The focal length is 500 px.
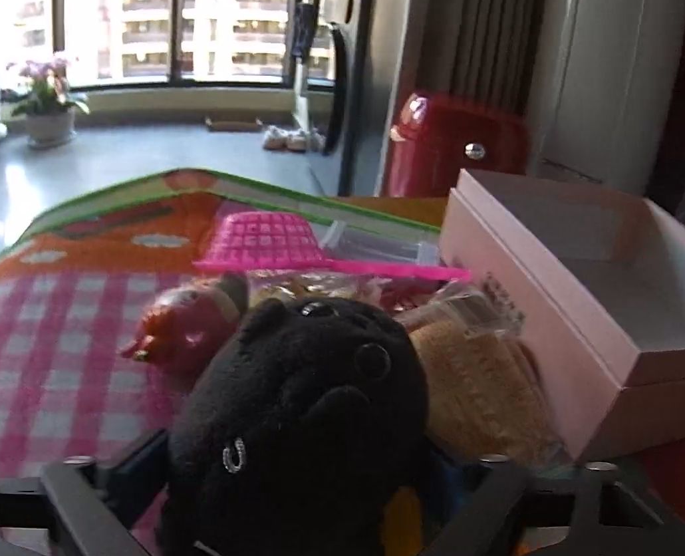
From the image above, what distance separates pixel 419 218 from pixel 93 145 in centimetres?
223.0

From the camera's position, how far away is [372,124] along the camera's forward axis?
4.419ft

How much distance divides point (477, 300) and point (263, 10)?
2.83 metres

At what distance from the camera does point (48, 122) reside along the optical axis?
2.08 meters

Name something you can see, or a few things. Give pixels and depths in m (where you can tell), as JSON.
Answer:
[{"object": "red toy", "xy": [189, 335], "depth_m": 0.199}, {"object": "black plush toy", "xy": [302, 402], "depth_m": 0.109}, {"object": "colourful play mat", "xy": [42, 342], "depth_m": 0.218}, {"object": "open pink box", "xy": [614, 302]}, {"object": "wrapped bread bag", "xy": [475, 388], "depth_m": 0.175}, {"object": "pink basket", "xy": [269, 239], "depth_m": 0.263}]

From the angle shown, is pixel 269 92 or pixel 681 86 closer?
pixel 681 86

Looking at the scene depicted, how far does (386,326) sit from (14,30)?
3.05m

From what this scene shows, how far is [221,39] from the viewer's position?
2.57 metres

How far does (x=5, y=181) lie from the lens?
5.676 ft

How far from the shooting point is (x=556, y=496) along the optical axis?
86 mm

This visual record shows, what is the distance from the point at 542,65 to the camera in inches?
39.32

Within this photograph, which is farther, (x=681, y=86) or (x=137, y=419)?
(x=681, y=86)

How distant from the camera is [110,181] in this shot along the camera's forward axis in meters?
1.81

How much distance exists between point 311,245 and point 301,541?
0.620ft

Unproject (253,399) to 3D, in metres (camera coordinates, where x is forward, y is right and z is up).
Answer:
(0.111, -0.020, -0.028)

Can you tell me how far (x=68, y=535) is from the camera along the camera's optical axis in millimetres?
65

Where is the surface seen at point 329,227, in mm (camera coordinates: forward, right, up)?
(378, -9, 38)

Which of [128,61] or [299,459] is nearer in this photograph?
[299,459]
